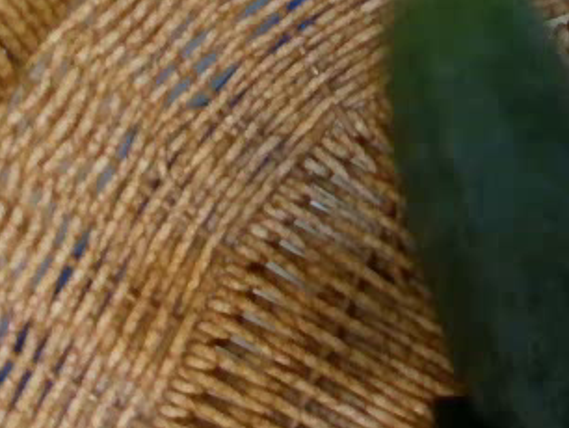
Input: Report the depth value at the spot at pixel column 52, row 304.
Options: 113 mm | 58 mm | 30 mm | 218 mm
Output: 218 mm
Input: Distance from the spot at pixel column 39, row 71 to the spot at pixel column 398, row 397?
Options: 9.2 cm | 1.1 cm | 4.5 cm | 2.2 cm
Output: 9.2 cm
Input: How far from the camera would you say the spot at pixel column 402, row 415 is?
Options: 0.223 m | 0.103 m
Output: 0.223 m
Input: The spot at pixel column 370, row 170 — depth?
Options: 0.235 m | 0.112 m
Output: 0.235 m
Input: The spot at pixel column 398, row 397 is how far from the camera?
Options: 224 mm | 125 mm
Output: 224 mm
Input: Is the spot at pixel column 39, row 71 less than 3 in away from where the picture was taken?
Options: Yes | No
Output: No
